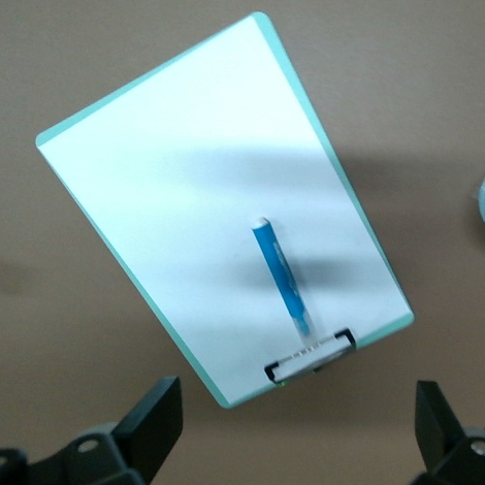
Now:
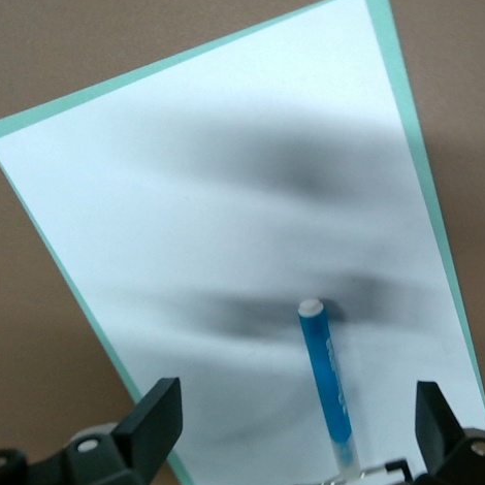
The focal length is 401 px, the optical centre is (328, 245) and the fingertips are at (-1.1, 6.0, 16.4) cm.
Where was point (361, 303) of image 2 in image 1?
[292, 217]
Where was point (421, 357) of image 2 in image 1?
[342, 250]
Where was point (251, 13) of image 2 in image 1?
[183, 38]
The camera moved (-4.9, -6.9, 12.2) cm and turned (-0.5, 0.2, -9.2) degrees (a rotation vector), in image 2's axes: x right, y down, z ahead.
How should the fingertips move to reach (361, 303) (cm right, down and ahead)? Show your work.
Match in image 1: (292, 217)
Lens distortion: small
Without the rotation = (292, 217) rotated by (0.5, -0.2, 9.2) degrees = (296, 208)
Parallax in y = 208 − 303 = -95 px
Pixels from centre = 208 − 245 = -37 px
Depth = (focal length × move down − pixels from centre × move ahead) / parallax = (401 × (-6.9) − (-37) × 12.2) / (-95) = (-2766.9 − (-451.4)) / (-95) = -2315.5 / (-95) = 24.4 cm
Right of the camera = (x − centre x) × depth / focal length = (361 − 328) × 24.4 / 401 = 2.0 cm
Down from the camera = (y − centre y) × depth / focal length = (303 − 245) × 24.4 / 401 = 3.5 cm
Offset = (right, down, depth) − fingertips = (2.0, 3.5, 24.4) − (-1.1, 6.0, 16.4) = (3.1, -2.5, 8.0) cm
Between the fingers? no
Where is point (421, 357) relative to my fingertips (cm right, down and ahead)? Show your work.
Match in image 1: (342, 250)
Lens distortion: small
Without the rotation = (342, 250) rotated by (0.5, -0.2, 9.2) degrees = (340, 249)
Parallax in y = 249 − 357 = -108 px
Pixels from centre = 249 − 245 = 4 px
Depth = (focal length × move down − pixels from centre × move ahead) / parallax = (401 × (-6.9) − 4 × 12.2) / (-108) = (-2766.9 − 48.8) / (-108) = -2815.7 / (-108) = 26.1 cm
Right of the camera = (x − centre x) × depth / focal length = (421 − 328) × 26.1 / 401 = 6.1 cm
Down from the camera = (y − centre y) × depth / focal length = (357 − 245) × 26.1 / 401 = 7.3 cm
Offset = (right, down, depth) − fingertips = (6.1, 7.3, 26.1) − (-1.1, 6.0, 16.4) = (7.2, 1.3, 9.7) cm
Between the fingers? no
